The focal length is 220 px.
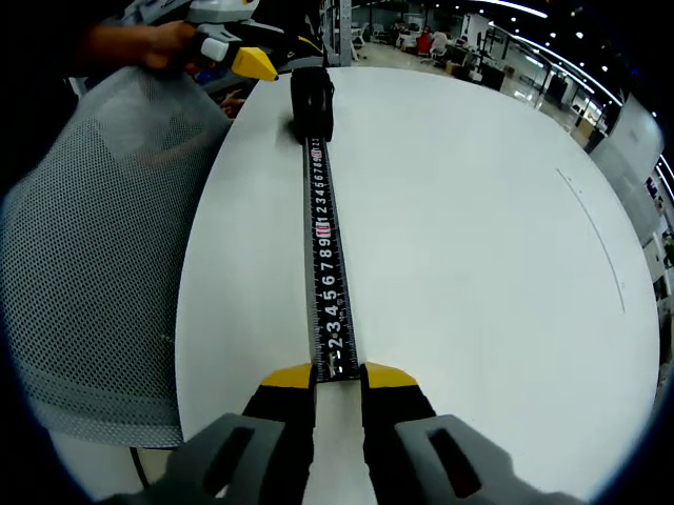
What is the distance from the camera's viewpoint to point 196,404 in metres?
0.110

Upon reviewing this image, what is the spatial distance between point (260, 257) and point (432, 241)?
0.447ft

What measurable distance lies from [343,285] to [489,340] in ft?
0.381

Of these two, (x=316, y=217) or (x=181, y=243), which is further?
(x=181, y=243)

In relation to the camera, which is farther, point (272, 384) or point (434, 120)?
point (434, 120)

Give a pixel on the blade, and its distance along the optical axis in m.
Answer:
(328, 264), 0.143 m

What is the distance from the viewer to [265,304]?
147 millimetres

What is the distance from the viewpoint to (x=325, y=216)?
16.7 cm

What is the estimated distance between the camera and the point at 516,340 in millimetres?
127

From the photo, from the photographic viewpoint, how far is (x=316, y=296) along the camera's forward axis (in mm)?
131

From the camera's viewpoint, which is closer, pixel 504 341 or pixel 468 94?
pixel 504 341

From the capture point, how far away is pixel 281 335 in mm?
138

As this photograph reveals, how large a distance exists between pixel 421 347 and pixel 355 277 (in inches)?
2.64

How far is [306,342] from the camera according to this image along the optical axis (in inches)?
5.32

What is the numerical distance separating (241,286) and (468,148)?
0.310 metres

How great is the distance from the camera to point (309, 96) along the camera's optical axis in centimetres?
18.7

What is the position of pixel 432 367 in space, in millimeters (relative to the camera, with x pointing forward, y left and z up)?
(125, -60, -71)

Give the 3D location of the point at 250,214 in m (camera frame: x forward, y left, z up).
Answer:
(0.185, 0.081, 0.041)
